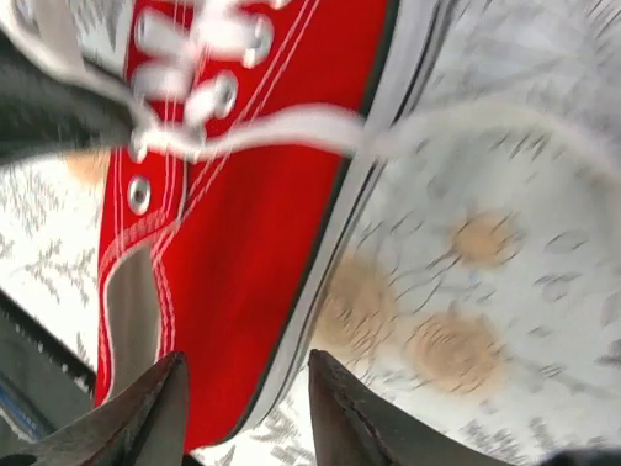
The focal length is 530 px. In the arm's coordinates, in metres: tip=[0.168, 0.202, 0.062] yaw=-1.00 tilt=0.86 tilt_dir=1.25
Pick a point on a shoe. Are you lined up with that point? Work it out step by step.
Shoe: at (276, 95)
Spot straight below the gripper: (342, 314)
Gap right in the picture ~ 0.000 m
Gap up in the picture ~ 0.071 m
Picture right, in the arm's axes = (cos(yaw), sin(yaw)) = (cos(-1.00), sin(-1.00)) = (0.540, -0.841)
Picture up, in the arm's axes = (-sin(yaw), cos(yaw)) = (0.841, 0.540)
Move = gap right * picture right + gap up * picture up = 0.000 * (0.540, -0.841) + 0.071 * (0.841, 0.540) = (0.060, 0.038) m
Target = tip + move = (0.168, 0.202) + (0.060, 0.038) = (0.228, 0.240) m
Length of the move = sqrt(0.060**2 + 0.038**2) = 0.071 m
Lined up (within 0.02 m)? 0.071 >= 0.02, so no
